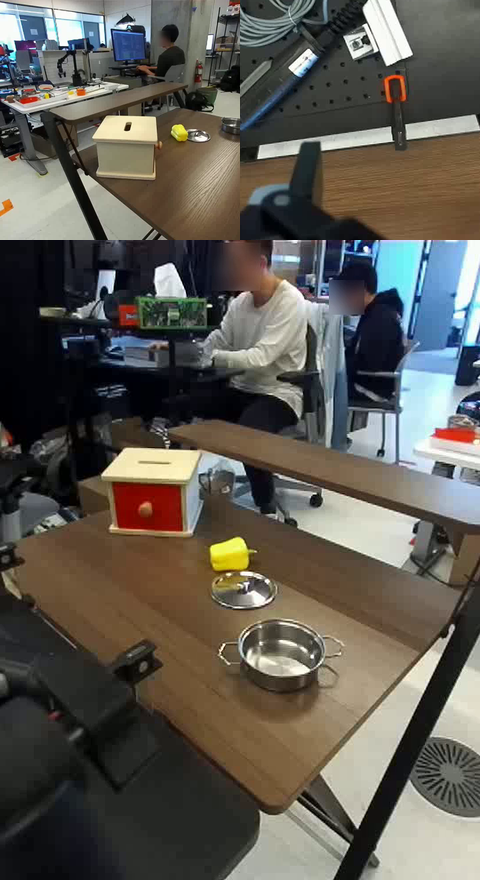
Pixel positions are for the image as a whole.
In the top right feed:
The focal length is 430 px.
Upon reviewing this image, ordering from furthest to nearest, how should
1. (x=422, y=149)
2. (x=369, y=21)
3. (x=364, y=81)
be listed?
(x=422, y=149), (x=364, y=81), (x=369, y=21)

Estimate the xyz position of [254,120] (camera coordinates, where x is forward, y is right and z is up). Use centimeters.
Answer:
(62.6, -15.4, -0.1)

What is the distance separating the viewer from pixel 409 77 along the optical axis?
0.634m

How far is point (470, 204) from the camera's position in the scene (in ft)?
2.377

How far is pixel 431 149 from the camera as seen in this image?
28.09 inches

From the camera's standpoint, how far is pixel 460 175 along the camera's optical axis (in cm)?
71.7

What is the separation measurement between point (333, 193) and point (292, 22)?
0.302 metres

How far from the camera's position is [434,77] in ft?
2.068

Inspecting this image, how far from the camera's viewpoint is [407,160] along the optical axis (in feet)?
2.364

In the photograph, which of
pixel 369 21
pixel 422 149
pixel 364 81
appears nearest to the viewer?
pixel 369 21

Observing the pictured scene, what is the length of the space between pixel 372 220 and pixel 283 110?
250mm

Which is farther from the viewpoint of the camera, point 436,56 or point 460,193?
point 460,193

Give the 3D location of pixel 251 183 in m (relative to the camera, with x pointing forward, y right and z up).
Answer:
(0.758, -0.190, -0.112)

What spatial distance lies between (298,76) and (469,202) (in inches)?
14.17

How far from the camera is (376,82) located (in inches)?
24.99

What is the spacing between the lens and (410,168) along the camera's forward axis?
0.722m

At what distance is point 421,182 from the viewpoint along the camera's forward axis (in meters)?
0.725

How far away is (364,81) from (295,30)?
12.5 cm

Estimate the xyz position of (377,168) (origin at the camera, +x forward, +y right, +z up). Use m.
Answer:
(0.727, 0.031, -0.082)

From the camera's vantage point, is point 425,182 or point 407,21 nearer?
point 407,21

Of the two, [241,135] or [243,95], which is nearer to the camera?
[243,95]

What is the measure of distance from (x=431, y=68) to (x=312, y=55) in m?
0.177

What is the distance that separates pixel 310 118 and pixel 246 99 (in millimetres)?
102
